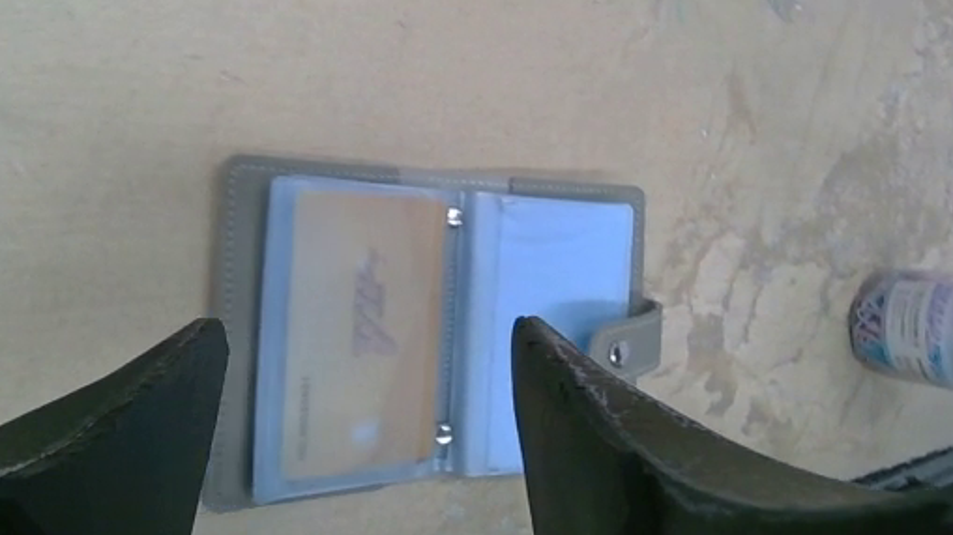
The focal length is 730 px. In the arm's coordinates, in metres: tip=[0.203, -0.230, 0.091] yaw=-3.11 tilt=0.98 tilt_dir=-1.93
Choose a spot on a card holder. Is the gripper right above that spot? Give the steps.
Card holder: at (291, 257)
Going straight down, the gripper lands at: (252, 307)
Error right in the picture ≈ 0.010 m
Error up in the picture ≈ 0.015 m
Picture right, in the arm's axes = (cos(yaw), sin(yaw)) = (cos(-3.11), sin(-3.11)) = (-1.000, -0.032)
Picture up, in the arm's axes = (-sin(yaw), cos(yaw)) = (0.032, -1.000)
Move = error right · picture right + error up · picture up = 0.010 · (-1.000, -0.032) + 0.015 · (0.032, -1.000) = (-0.010, -0.015) m
Goal = tip + move = (0.203, -0.230) + (-0.010, -0.015) = (0.193, -0.245) m
Distance to move = √((-0.010)² + (-0.015)²) = 0.018 m
Lined up (within 0.02 m)? 0.018 < 0.02, so yes
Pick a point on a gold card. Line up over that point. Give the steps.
Gold card: at (366, 289)
Going straight down, the gripper lands at: (252, 307)
Error right in the picture ≈ 0.035 m
Error up in the picture ≈ 0.004 m
Picture right, in the arm's axes = (cos(yaw), sin(yaw)) = (cos(-3.11), sin(-3.11)) = (-1.000, -0.032)
Picture up, in the arm's axes = (-sin(yaw), cos(yaw)) = (0.032, -1.000)
Move = error right · picture right + error up · picture up = 0.035 · (-1.000, -0.032) + 0.004 · (0.032, -1.000) = (-0.035, -0.005) m
Goal = tip + move = (0.203, -0.230) + (-0.035, -0.005) = (0.168, -0.235) m
Distance to move = √((-0.035)² + (-0.005)²) = 0.035 m
Lined up before the move (within 0.02 m)? 0.035 ≥ 0.02, so no
